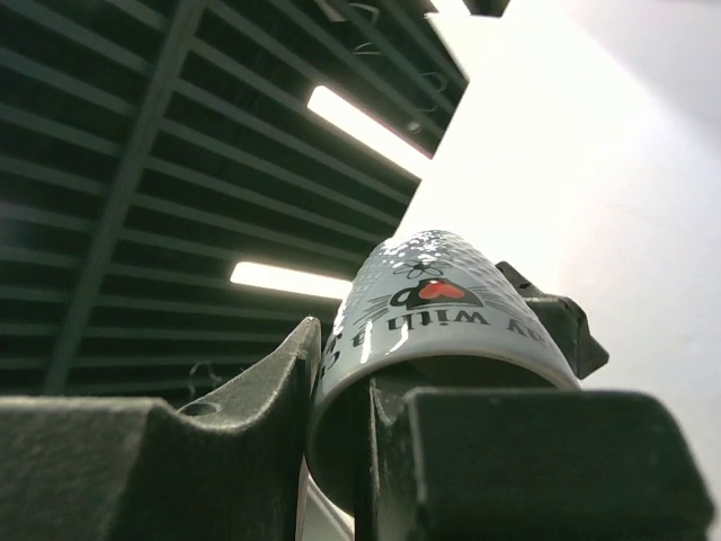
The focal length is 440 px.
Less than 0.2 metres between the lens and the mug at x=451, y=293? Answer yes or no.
yes
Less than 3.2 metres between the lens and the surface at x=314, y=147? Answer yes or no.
yes
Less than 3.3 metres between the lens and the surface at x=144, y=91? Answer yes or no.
yes
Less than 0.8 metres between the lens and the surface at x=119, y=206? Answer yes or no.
no
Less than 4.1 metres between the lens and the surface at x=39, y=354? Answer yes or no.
yes
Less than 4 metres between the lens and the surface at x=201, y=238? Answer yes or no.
yes
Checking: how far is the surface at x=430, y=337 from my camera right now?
0.10 metres
